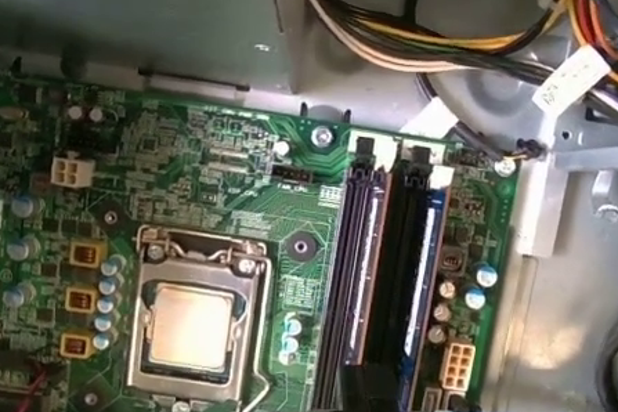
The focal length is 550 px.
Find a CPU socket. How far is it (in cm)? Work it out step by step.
Pixel: (202, 291)
Endpoints: (193, 399), (205, 233)
Apparent size = √((205 - 193)² + (399 - 233)²) = 166 px
Physical size ≈ 6.6 cm
Depth = focal length · physical size / apparent size = 550 · 6.6 / 166 = 21.9 cm
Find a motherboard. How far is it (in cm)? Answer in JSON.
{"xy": [152, 270], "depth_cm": 21.1}
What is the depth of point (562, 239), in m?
0.23
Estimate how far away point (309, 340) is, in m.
0.22
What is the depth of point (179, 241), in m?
0.21
